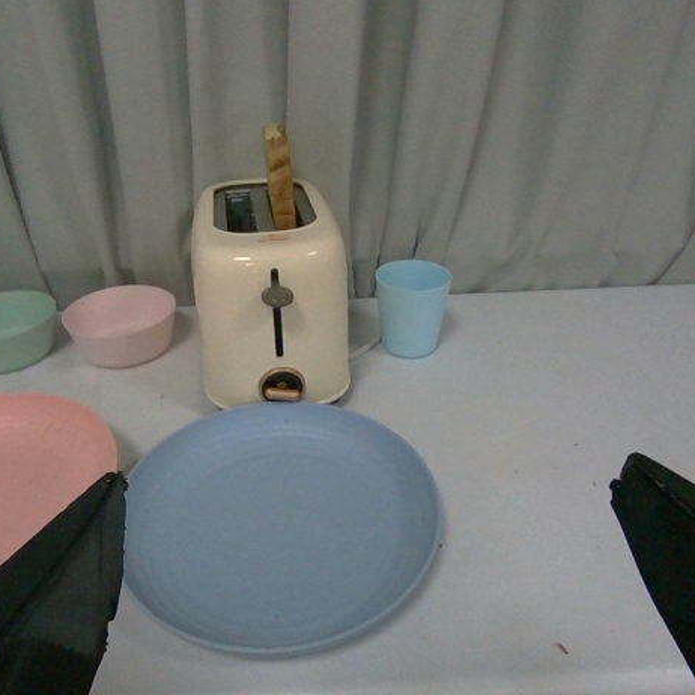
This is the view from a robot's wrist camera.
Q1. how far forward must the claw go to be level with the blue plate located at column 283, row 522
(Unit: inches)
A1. Around 9.1 inches forward.

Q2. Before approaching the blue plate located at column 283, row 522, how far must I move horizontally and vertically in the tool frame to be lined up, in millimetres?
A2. It's 19 millimetres to the left and 259 millimetres down in the gripper's frame.

